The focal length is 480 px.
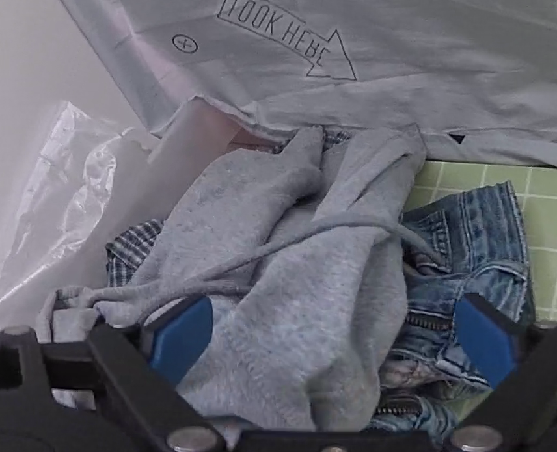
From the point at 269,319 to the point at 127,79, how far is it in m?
0.37

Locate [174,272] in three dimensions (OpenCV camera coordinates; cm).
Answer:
(-6.8, 3.1, 30.7)

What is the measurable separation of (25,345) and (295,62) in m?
0.40

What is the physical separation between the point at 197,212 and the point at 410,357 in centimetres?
18.1

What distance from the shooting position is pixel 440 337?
0.23 m

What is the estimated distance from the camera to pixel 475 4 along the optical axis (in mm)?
275

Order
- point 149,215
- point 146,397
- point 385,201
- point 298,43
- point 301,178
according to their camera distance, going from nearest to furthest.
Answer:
point 146,397, point 385,201, point 301,178, point 298,43, point 149,215

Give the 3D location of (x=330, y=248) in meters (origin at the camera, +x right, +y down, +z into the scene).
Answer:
(0.026, 0.011, 0.240)

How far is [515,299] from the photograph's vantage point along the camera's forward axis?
0.24 metres

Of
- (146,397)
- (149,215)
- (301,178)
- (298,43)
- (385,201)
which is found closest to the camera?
(146,397)

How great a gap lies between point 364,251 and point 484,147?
195 millimetres

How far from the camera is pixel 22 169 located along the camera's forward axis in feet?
1.34

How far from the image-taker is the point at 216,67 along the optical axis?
1.598ft

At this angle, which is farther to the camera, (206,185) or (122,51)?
(122,51)

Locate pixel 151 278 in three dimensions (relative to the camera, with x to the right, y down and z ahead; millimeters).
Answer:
(-87, 36, 325)

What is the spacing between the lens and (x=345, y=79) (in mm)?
417

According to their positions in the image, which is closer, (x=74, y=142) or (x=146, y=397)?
(x=146, y=397)

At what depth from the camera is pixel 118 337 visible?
0.304ft

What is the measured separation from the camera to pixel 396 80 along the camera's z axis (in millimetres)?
385

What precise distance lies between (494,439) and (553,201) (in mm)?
323

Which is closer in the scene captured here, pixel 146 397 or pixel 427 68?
pixel 146 397

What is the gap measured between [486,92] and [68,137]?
0.37 metres

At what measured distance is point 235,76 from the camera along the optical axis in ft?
1.59
